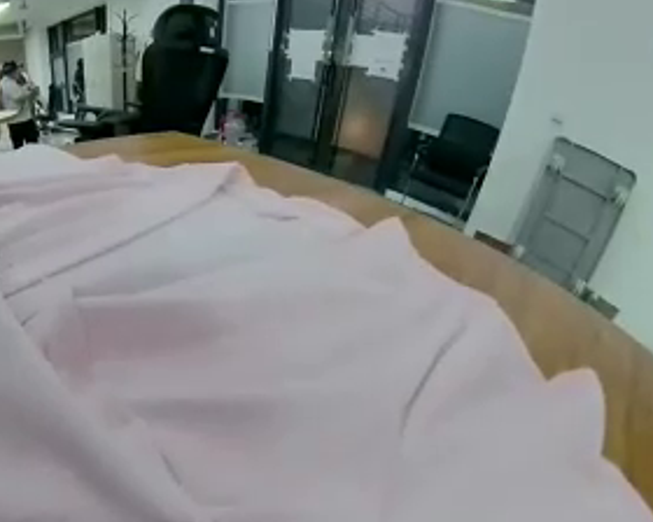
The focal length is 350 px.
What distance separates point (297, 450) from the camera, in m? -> Around 0.114 m.
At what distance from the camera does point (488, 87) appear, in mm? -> About 3205 mm from the camera.
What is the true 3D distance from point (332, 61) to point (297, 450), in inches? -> My estimate is 171.0 in.
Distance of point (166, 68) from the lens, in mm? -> Around 1192 mm.
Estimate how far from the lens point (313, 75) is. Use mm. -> Estimated at 4004 mm.
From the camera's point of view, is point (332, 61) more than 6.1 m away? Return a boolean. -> False
